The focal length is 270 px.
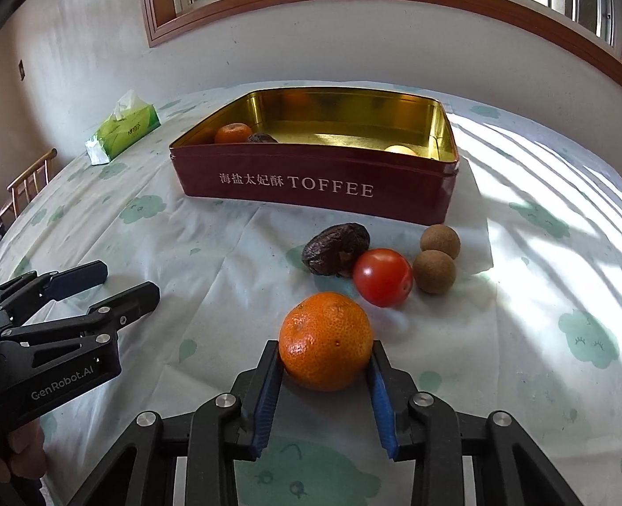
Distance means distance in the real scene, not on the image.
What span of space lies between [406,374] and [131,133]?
532mm

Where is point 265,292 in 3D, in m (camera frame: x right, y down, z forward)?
(-0.026, 0.022, 0.154)

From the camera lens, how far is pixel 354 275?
133mm

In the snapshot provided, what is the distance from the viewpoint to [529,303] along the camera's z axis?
12.9 centimetres

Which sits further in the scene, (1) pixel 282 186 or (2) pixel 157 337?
(1) pixel 282 186

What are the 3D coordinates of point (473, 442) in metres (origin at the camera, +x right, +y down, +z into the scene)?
(0.048, 0.054, 0.055)

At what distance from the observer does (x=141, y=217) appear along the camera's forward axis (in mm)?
226

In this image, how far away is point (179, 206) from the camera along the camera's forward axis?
22.6 centimetres

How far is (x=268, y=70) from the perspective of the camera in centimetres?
63.8

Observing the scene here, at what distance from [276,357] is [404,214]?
0.431ft

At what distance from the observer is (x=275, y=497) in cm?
8.0

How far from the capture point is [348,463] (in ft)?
0.29

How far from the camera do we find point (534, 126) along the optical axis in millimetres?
354

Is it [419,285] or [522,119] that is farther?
[522,119]

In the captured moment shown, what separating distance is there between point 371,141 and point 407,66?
0.44m

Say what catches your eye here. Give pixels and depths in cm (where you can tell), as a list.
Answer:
- desk [546,377]: 9.6 cm
- dark wrinkled fruit [262,139]

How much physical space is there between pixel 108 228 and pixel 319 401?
10.32 inches
